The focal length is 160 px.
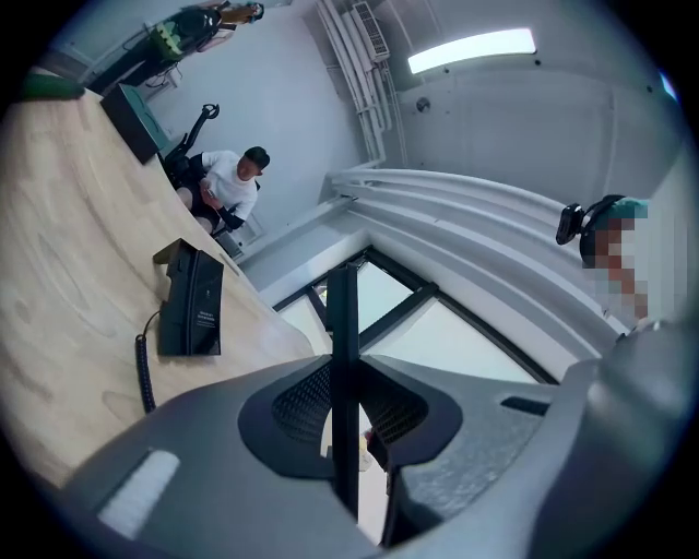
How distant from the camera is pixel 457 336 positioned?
1.013 meters

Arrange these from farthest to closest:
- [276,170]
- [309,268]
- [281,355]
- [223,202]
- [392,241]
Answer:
[276,170], [309,268], [392,241], [223,202], [281,355]

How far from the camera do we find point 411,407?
6.6 cm

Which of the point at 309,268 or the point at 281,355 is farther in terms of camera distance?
the point at 309,268

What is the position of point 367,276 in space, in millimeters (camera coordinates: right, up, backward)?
(209, -4, -1826)

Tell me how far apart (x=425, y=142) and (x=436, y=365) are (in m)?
2.598

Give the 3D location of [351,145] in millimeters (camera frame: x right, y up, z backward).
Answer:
(37, 2005, -2142)

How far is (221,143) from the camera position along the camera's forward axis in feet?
4.435

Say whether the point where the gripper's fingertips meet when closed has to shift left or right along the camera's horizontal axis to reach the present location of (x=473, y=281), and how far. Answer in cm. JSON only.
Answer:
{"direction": "right", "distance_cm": 79.2}

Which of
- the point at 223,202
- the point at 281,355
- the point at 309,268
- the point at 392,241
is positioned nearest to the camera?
the point at 281,355

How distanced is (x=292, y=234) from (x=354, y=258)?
0.934 meters

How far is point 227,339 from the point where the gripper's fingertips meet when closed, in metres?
0.370

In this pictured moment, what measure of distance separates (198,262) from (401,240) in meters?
1.407

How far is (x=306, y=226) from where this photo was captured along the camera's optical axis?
7.145ft

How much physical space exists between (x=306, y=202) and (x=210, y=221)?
5.145ft

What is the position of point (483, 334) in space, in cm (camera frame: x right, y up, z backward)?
(95.4, -41.4, -94.5)

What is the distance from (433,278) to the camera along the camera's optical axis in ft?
4.081

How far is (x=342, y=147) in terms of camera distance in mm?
2104

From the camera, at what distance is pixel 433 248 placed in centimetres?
122.4

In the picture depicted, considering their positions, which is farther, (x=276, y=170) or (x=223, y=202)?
(x=276, y=170)

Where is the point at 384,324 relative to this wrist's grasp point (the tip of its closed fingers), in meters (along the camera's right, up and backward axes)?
(0.252, -0.295, -1.035)

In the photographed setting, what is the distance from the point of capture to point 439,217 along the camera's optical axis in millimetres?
1073

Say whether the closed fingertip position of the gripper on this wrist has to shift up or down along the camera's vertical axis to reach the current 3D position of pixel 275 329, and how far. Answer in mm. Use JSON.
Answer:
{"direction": "down", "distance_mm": 169}

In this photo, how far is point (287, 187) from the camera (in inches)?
81.16

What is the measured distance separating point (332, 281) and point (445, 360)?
119.1 cm

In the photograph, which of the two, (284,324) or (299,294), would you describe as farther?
(299,294)

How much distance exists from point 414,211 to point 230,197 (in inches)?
56.83
